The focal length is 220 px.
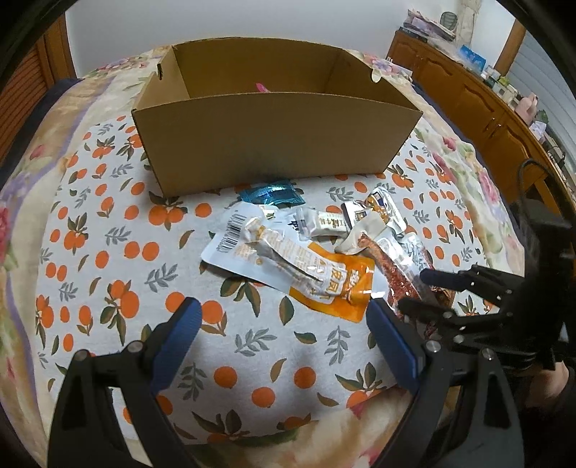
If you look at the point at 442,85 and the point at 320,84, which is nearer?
the point at 320,84

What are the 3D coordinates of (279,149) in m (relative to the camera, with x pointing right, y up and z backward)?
(-0.006, 0.093, -0.216)

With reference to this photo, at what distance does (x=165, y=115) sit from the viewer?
136mm

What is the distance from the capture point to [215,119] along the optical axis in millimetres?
158

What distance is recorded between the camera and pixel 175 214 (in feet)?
0.738

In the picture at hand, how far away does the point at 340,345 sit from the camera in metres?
0.192

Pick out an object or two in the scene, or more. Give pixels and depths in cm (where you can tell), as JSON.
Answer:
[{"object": "open brown cardboard box", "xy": [273, 143], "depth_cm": 20.5}, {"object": "wooden sideboard", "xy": [468, 94]}, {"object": "small teal foil sachet", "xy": [272, 194], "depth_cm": 23.9}, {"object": "barcode", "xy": [231, 233], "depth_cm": 20.3}]

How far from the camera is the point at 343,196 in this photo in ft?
0.904

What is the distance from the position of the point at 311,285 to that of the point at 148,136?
0.652 feet

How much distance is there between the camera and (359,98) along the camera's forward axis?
0.561ft

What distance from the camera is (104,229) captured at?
19.9 centimetres

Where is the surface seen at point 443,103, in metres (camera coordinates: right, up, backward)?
(1.074, 0.926, -0.997)

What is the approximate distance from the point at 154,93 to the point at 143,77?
1.727 ft

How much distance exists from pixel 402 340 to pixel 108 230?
0.290m

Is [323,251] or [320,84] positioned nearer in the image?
[323,251]

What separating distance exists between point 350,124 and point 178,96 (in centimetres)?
24.8

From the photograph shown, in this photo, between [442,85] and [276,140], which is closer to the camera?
[276,140]

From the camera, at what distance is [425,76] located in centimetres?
104.3
